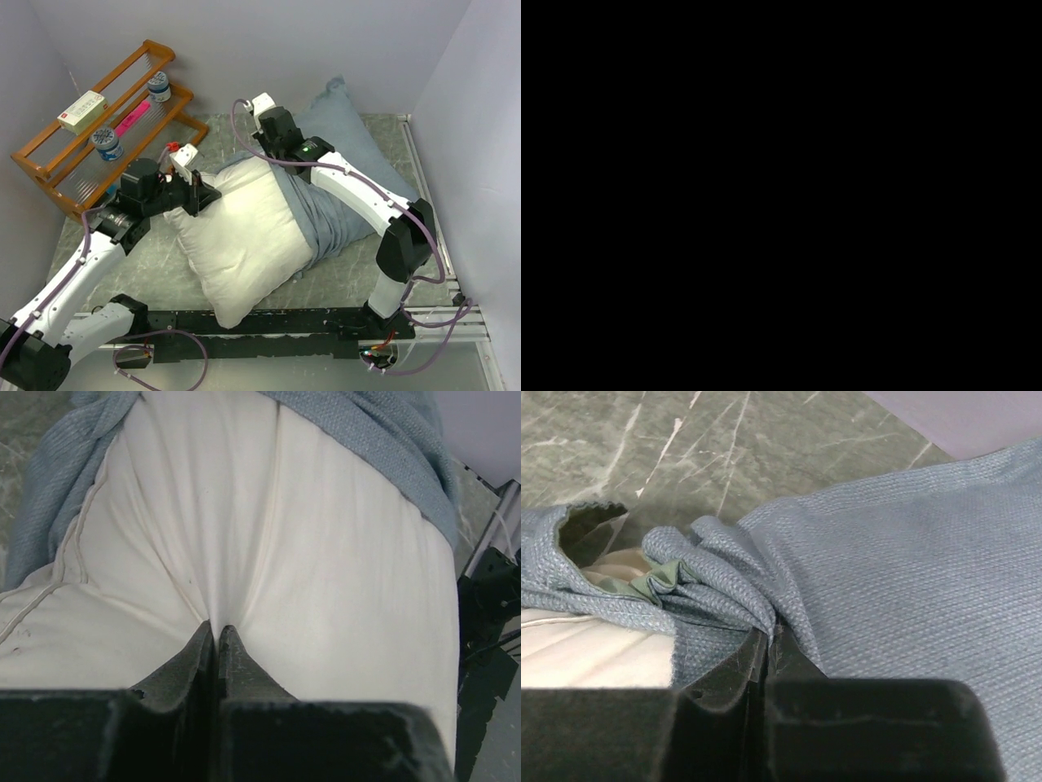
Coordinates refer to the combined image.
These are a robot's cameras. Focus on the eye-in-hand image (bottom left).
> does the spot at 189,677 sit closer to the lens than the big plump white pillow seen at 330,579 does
Yes
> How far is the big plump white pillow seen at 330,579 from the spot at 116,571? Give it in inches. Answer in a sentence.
The estimated distance from the spot at 116,571 to the big plump white pillow seen at 330,579 is 4.2 in.
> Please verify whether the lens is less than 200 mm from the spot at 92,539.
Yes
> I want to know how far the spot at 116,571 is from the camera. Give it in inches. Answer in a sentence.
The camera is separated from the spot at 116,571 by 6.1 in.
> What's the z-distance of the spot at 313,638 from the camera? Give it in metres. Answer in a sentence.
In camera coordinates, the spot at 313,638 has a depth of 0.172 m.
